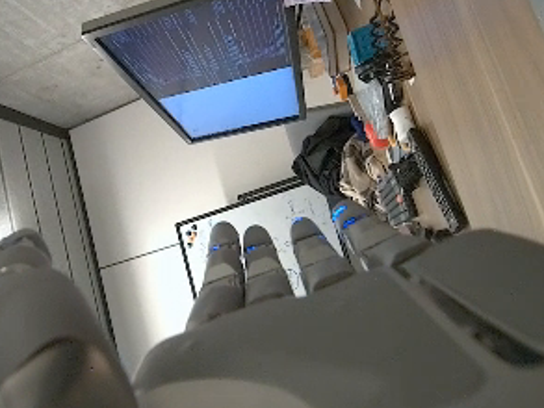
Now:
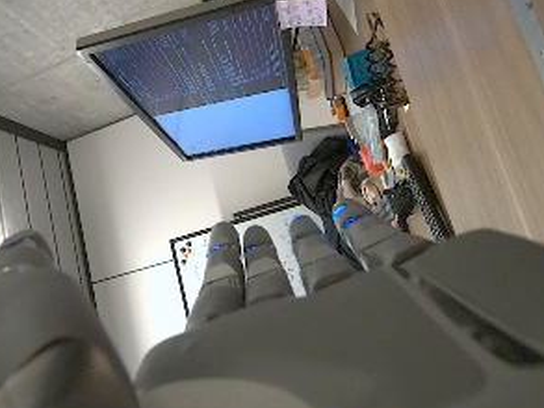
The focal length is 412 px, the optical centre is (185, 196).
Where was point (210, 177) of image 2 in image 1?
[214, 159]
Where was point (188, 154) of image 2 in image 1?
[193, 137]
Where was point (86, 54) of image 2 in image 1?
[91, 38]
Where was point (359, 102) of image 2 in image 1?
[364, 78]
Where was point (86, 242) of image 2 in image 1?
[92, 228]
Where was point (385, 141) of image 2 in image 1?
[390, 116]
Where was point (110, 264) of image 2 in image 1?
[117, 249]
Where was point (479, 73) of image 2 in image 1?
[486, 40]
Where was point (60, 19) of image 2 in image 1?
[60, 5]
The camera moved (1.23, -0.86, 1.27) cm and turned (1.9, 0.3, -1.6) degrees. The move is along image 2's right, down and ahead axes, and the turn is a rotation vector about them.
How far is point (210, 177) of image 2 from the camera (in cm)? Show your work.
Same point in image 1: (214, 159)
Lens distortion: small
Corrected for the turn = (214, 159) rotated by (-1.9, -0.3, 1.6) degrees = (213, 174)
Parallax in x = 213 - 210 = 3 px, too small to triangulate
Depth by eye ~ 248.5 cm
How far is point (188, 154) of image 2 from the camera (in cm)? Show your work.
Same point in image 1: (193, 137)
Lens distortion: small
Corrected for the turn = (193, 137) rotated by (-1.9, -0.3, 1.6) degrees = (192, 151)
Parallax in x = 192 - 188 = 4 px, too small to triangulate
Depth by eye ~ 135.2 cm
